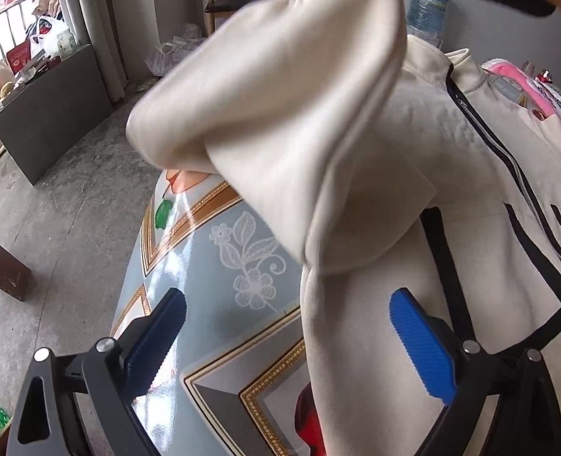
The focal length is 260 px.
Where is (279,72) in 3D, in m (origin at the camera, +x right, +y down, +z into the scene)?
(-0.001, -0.058, 0.085)

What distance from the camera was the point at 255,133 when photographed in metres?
0.101

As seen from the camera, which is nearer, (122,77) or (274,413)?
(274,413)

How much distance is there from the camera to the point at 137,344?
7.1 cm

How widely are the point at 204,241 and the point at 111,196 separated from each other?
0.796 m

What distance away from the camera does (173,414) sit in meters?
0.096

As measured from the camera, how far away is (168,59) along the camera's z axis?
106.8 cm

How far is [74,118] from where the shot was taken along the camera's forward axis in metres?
0.817

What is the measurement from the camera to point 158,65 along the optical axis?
1078 mm

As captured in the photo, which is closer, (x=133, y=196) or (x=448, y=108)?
(x=448, y=108)

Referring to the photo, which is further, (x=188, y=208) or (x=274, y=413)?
(x=188, y=208)

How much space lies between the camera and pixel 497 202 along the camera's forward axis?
6.41 inches

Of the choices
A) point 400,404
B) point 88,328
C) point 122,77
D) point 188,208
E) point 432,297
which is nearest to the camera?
point 400,404

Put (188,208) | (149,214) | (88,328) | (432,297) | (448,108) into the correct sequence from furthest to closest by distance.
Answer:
(88,328), (448,108), (149,214), (188,208), (432,297)

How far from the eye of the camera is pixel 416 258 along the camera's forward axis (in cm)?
13.6

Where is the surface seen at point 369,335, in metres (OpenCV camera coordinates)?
(0.043, 0.053, 0.113)

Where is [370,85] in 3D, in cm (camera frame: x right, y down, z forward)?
(3.0, -4.7, 7.3)

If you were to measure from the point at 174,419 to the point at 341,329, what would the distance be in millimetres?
96

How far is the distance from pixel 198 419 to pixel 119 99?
145.4cm

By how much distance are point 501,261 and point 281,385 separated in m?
0.162

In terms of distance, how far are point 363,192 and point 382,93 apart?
6.6cm

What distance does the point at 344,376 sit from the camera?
0.330 feet

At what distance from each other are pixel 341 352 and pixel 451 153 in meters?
0.206
